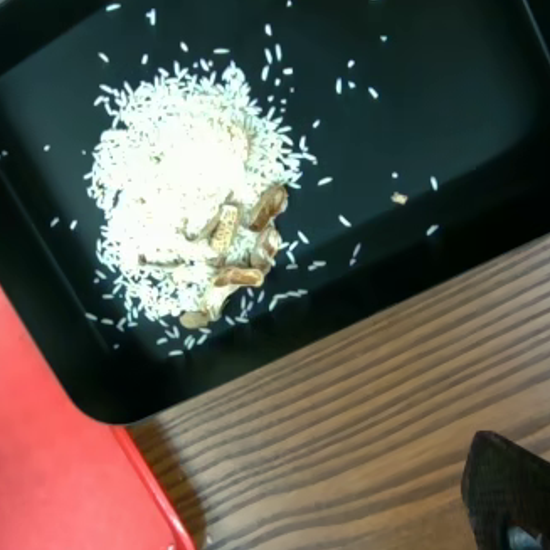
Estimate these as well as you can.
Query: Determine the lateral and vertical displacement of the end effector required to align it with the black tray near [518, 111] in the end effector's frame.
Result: right 0.14 m, up 0.03 m
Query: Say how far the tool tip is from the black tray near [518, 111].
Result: 0.23 m
